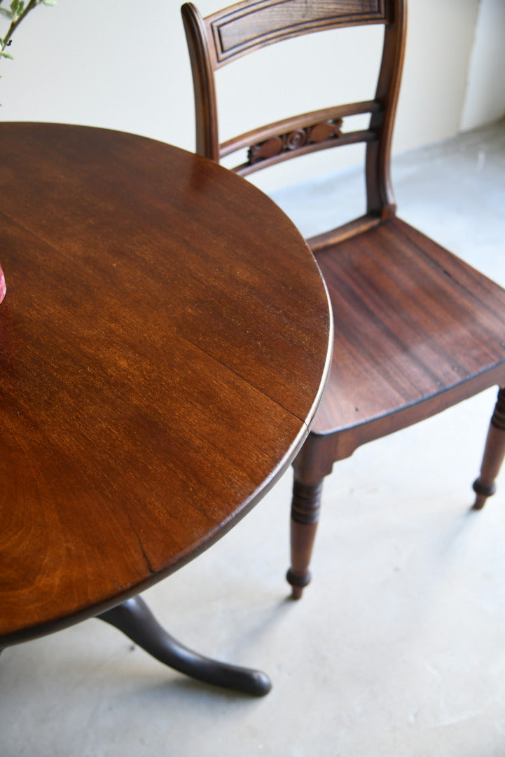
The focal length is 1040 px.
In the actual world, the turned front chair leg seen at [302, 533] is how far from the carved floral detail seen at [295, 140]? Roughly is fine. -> about 3 feet
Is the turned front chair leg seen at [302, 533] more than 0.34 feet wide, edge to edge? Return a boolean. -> false
